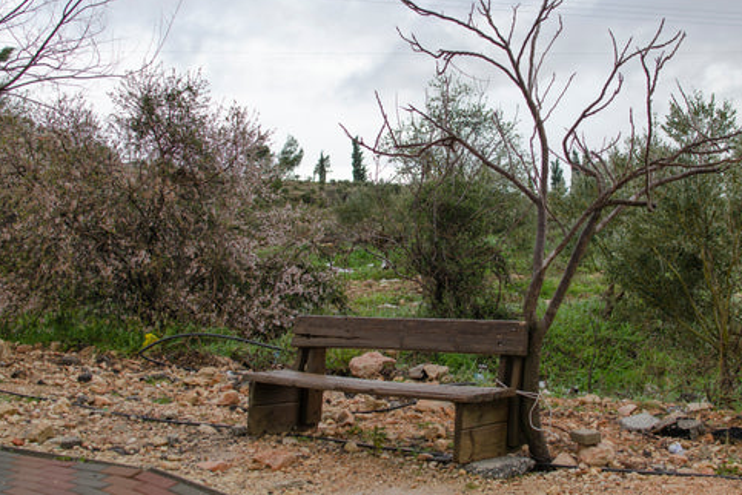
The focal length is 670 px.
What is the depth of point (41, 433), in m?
4.365
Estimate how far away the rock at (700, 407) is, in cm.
536.7
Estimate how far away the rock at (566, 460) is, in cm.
406.2
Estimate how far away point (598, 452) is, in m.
4.047
